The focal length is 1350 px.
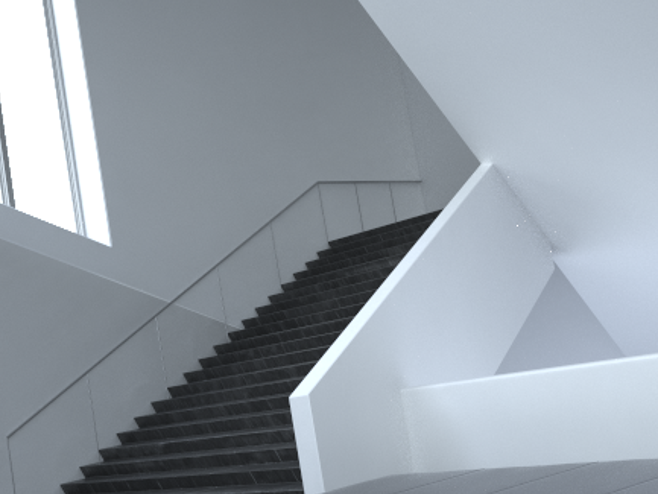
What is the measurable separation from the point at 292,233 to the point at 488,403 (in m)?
10.7

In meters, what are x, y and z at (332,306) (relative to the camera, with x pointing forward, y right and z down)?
(20.29, 0.06, 0.88)

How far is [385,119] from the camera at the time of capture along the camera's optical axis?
26607 mm

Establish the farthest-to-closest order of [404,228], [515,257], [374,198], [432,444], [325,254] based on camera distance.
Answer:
[374,198], [325,254], [404,228], [515,257], [432,444]

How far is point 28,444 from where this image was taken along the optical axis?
1857cm

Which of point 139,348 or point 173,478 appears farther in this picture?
point 139,348

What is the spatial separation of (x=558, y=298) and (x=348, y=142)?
4.93 meters

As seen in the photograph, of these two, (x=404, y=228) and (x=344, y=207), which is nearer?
(x=404, y=228)

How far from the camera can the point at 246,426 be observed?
17077 millimetres

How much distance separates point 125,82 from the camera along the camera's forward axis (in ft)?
69.5

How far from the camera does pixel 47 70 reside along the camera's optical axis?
20805 millimetres

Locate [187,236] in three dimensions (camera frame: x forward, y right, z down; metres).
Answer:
(21.65, -2.22, -0.18)

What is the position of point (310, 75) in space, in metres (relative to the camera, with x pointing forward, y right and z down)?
(24.95, -0.33, -3.19)

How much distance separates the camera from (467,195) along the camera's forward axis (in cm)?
1702

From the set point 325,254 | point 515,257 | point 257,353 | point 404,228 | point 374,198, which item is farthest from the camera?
point 374,198

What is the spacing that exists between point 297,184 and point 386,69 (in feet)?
13.8

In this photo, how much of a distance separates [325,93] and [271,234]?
3427 millimetres

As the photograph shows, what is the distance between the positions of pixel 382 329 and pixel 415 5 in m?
3.74

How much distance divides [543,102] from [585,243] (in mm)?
3630

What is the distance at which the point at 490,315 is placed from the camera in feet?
55.5

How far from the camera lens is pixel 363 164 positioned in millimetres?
25755

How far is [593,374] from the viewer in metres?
12.2

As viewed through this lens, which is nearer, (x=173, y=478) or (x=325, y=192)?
(x=173, y=478)
